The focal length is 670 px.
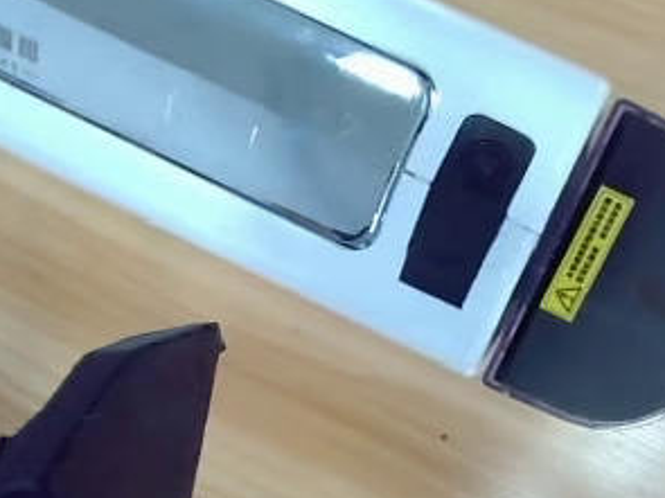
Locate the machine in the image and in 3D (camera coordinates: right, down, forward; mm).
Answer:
[264,127], at (-17, -32, 192)

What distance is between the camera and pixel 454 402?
395mm

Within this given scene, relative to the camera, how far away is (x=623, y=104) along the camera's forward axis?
0.700 feet

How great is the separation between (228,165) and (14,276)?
0.339 m

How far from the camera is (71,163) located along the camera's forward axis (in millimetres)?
229

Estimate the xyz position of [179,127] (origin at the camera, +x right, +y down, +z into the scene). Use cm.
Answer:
(-4.0, -3.2, 20.1)

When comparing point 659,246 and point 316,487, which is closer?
point 659,246

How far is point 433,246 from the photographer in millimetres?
179

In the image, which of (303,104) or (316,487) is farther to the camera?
(316,487)

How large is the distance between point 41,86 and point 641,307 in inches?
7.53

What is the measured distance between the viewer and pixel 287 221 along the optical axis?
198mm

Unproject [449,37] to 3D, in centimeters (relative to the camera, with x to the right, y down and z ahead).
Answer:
(3.2, -5.7, 19.2)

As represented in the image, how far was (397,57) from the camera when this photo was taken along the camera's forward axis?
0.618ft

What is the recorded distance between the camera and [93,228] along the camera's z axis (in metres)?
0.468

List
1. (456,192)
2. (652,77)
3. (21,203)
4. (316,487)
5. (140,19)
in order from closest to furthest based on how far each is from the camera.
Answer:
(456,192) → (140,19) → (652,77) → (316,487) → (21,203)

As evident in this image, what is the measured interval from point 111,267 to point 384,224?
32.0cm

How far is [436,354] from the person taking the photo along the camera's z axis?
197 mm
